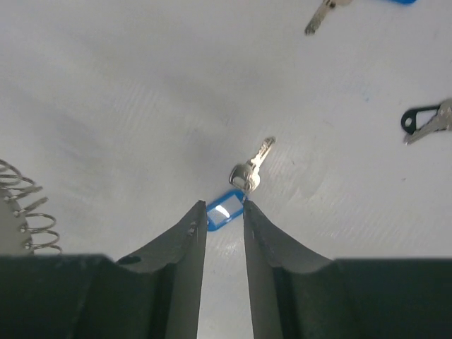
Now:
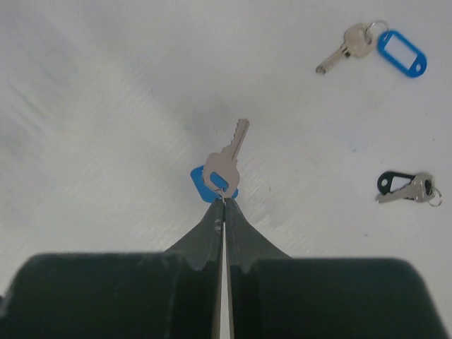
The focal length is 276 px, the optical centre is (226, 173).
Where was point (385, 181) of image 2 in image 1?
[408, 120]
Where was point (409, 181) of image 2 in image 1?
[435, 112]
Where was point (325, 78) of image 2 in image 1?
[317, 36]
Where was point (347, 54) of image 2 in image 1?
[332, 5]
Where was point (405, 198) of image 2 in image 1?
[435, 130]
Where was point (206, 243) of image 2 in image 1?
on the gripper
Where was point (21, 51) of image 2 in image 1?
[32, 107]
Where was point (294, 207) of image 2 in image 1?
[322, 173]
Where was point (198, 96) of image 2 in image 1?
[199, 95]
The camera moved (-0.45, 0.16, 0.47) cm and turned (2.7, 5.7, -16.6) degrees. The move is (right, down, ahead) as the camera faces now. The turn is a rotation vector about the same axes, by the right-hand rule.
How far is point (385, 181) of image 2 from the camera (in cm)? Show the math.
In image 1: (408, 120)
Lens distortion: small
Corrected for the turn = (408, 120) rotated by (-2.7, -5.7, 16.6) degrees = (376, 183)
Shift in x = 376 - 385 = -9 px, too small to triangulate
Depth by eye ≈ 23.9 cm
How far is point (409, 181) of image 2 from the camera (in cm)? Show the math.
In image 1: (435, 112)
Lens distortion: small
Corrected for the turn = (435, 112) rotated by (-2.7, -5.7, 16.6) degrees = (400, 183)
Shift in x = 400 - 409 = -9 px, too small to triangulate
Depth by eye ≈ 23.9 cm
